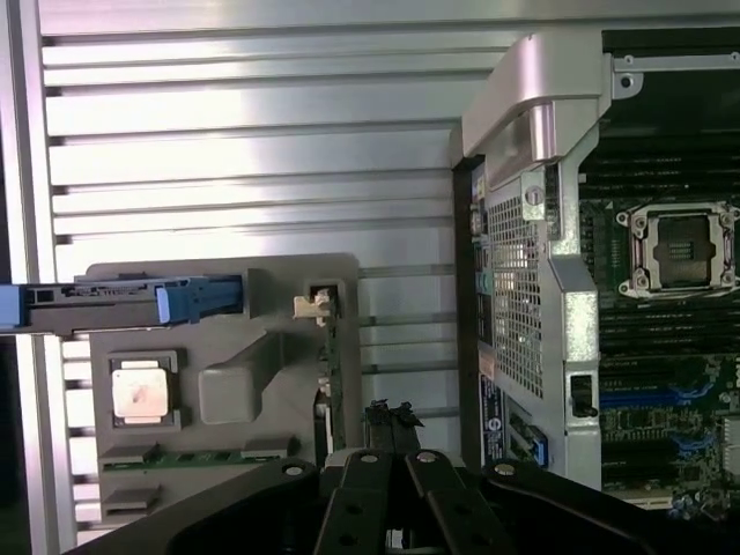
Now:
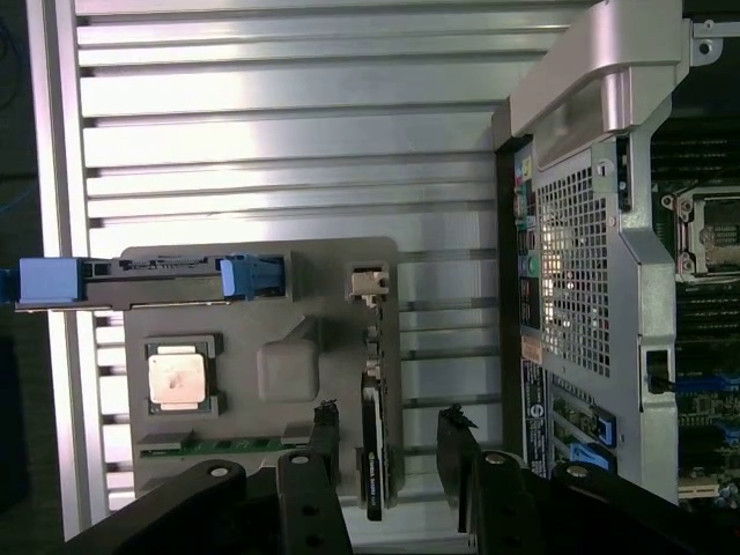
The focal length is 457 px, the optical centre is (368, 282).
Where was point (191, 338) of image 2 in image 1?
[154, 353]
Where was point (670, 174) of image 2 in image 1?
[624, 191]
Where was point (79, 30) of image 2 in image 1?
[44, 50]
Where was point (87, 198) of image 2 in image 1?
[53, 215]
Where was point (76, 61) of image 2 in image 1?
[42, 81]
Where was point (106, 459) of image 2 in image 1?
[73, 471]
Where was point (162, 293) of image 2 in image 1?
[102, 318]
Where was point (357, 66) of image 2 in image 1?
[319, 85]
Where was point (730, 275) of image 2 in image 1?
[684, 291]
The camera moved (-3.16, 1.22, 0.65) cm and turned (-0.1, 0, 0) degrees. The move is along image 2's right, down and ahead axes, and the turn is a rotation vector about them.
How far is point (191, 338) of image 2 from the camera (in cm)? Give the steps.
Same point in image 1: (154, 353)
Lens distortion: small
Without the rotation = (154, 353) rotated by (0.1, 0, 0) degrees = (154, 352)
Parallax in x = 154 - 191 = -37 px
Pixels from centre = 154 - 368 = -214 px
Depth = (focal length * move right - pixels from centre * move ahead) / parallax = (457 * (-3.16) - (-214) * 0.65) / (-37) = (-1444.12 - (-139.1)) / (-37) = -1305.02 / (-37) = 35.3 cm
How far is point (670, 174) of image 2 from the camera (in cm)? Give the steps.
Same point in image 1: (624, 191)
Lens distortion: small
Without the rotation = (624, 191) rotated by (0.1, 0, 0) degrees = (624, 190)
Parallax in x = 624 - 670 = -46 px
Pixels from centre = 624 - 368 = 256 px
Depth = (focal length * move right - pixels from centre * move ahead) / parallax = (457 * (-3.16) - 256 * 0.65) / (-46) = (-1444.12 - 166.4) / (-46) = -1610.52 / (-46) = 35.0 cm
